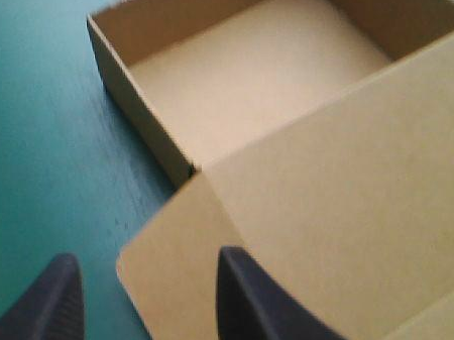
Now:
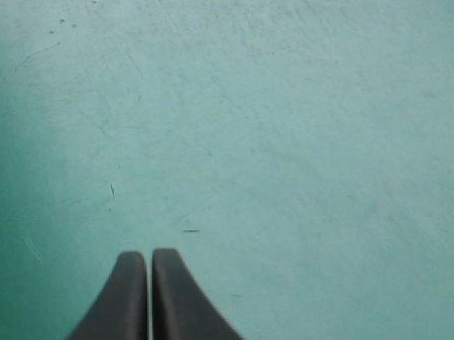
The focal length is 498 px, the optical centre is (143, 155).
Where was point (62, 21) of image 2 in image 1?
[118, 224]
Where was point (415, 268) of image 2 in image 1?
out of view
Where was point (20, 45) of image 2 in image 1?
[88, 249]
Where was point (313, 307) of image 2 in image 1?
out of view
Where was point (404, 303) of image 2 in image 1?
out of view
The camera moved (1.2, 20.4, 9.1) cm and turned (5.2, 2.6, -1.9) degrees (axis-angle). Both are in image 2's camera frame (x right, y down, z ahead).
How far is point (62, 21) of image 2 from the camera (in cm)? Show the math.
Same point in image 1: (118, 224)
Lens distortion: small
With the camera's turn undone = (118, 224) rotated by (-5.2, -2.6, 1.9) degrees = (92, 270)
Disparity in y = 270 - 21 = 249 px
Pixels from centre = 270 - 155 = 115 px
Depth = (focal length × move down - pixels from centre × move ahead) / disparity = (498 × 20.4 - 115 × 9.1) / 249 = (10159.2 - 1046.5) / 249 = 9112.7 / 249 = 36.6 cm
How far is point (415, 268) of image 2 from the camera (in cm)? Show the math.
Same point in image 1: out of view, so can't triangulate
Estimated depth ≈ 26.1 cm
